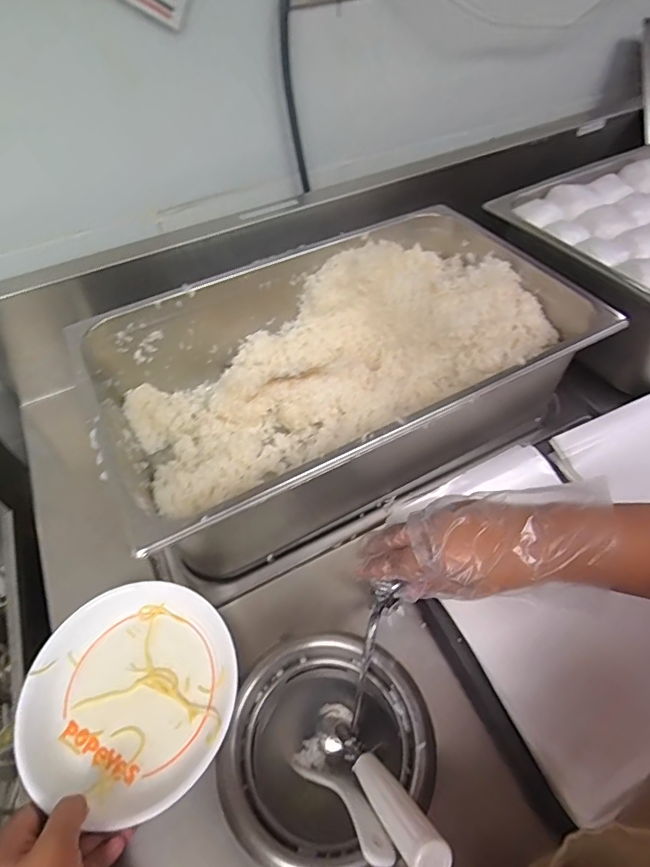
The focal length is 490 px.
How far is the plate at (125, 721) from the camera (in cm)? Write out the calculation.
Edge pixels: (125, 584), (125, 829)
Real size ≈ 20.2 cm
Apparent size = 829 - 584 = 245 px
Depth = focal length × real size / apparent size = 490 × 20.2 / 245 = 40.4 cm
